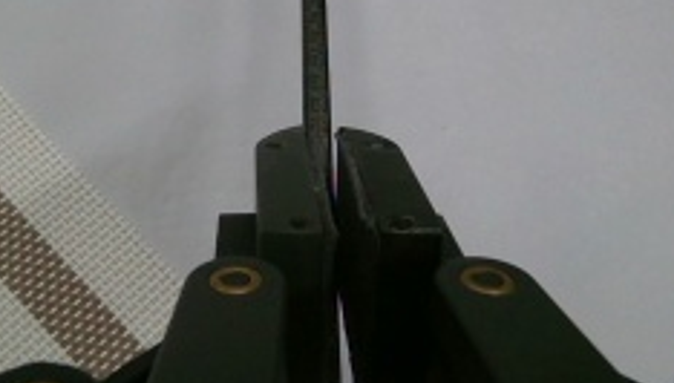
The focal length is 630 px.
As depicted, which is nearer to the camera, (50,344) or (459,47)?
(50,344)

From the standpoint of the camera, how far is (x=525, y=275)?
0.077 m

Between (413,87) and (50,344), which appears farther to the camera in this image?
(413,87)

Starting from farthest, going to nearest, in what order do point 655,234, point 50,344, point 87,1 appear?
point 655,234 → point 87,1 → point 50,344

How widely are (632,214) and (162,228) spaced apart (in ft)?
0.381

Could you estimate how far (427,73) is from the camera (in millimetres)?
162

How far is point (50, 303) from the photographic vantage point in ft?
0.403

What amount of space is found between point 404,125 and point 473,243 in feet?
0.106

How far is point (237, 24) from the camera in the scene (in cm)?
15.1

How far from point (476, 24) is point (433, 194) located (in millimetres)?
51

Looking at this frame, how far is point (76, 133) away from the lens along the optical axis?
13.4cm

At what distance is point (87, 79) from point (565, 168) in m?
0.120

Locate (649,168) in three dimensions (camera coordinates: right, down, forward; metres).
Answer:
(0.081, -0.006, 0.172)

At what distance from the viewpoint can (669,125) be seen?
178mm

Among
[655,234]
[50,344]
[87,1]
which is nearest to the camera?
[50,344]

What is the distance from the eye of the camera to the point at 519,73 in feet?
0.556

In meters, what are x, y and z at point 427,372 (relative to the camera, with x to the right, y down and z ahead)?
(0.011, 0.023, 0.081)

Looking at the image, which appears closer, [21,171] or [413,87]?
[21,171]

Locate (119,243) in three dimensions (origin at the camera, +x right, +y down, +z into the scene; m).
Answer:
(-0.046, 0.011, 0.130)

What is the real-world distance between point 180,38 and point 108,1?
20 millimetres

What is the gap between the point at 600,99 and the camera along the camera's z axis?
0.572 feet

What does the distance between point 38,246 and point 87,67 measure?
0.043 meters

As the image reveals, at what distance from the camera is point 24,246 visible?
12.4 centimetres
